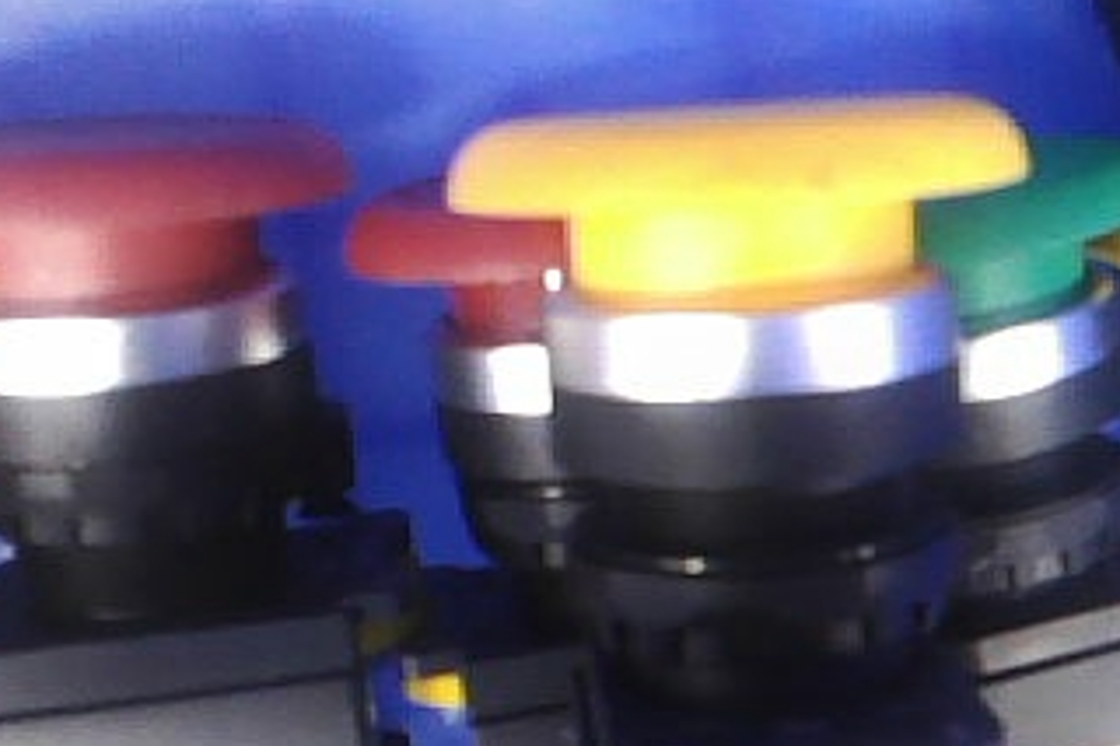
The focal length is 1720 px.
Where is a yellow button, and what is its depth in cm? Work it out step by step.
Position in the image: (740, 204)
Endpoints: (733, 105), (746, 304)
Size in the image = √((746 - 733)² + (304 - 105)²) = 199 px
Actual size ≈ 1.2 cm
Distance = focal length × actual size / size in the image = 1720 × 1.2 / 199 = 10.4 cm
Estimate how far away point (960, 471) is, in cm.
13.5
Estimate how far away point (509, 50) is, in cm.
15.1
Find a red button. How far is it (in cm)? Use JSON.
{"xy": [85, 215], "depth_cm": 11.7}
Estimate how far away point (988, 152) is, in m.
0.11
